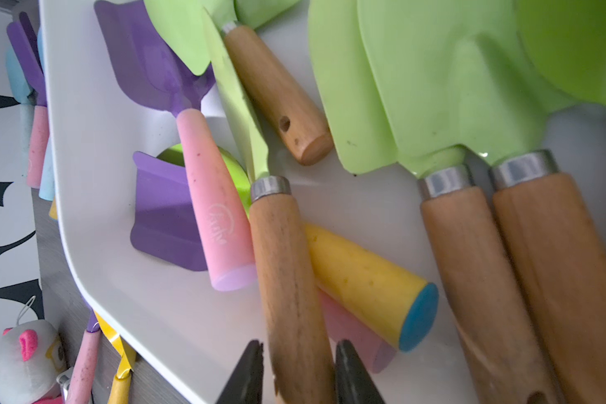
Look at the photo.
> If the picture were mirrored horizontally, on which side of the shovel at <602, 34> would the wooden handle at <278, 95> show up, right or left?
Right.
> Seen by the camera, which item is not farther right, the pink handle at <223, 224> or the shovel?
The pink handle.
